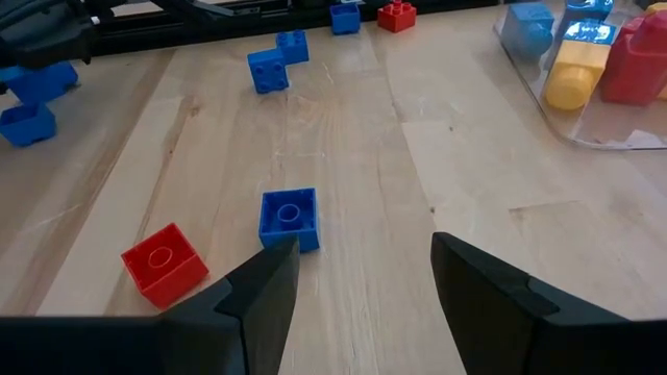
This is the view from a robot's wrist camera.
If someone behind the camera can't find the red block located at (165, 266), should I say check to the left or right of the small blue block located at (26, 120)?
Right
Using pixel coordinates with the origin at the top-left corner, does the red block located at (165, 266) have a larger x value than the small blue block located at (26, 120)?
Yes
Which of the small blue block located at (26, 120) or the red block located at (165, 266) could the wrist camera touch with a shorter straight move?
The red block
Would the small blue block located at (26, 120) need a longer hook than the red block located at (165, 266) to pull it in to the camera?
Yes
